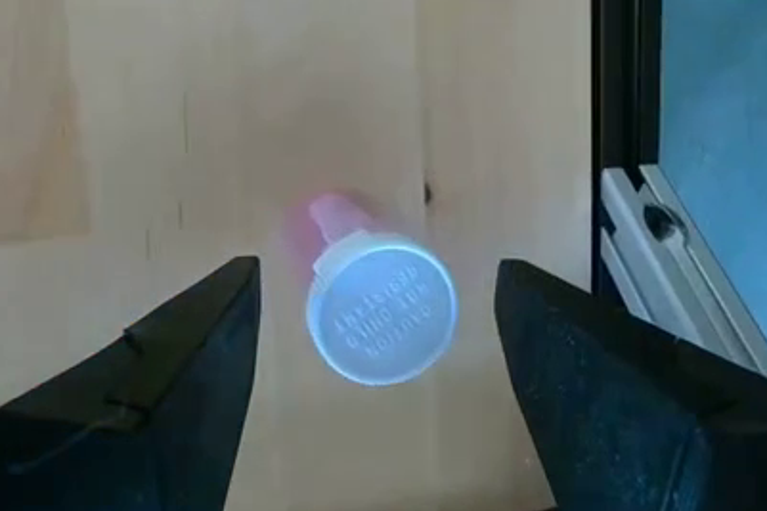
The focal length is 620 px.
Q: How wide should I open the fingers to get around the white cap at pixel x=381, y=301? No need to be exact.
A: 3 centimetres
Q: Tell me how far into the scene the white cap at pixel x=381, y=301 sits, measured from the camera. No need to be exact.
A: 12 centimetres
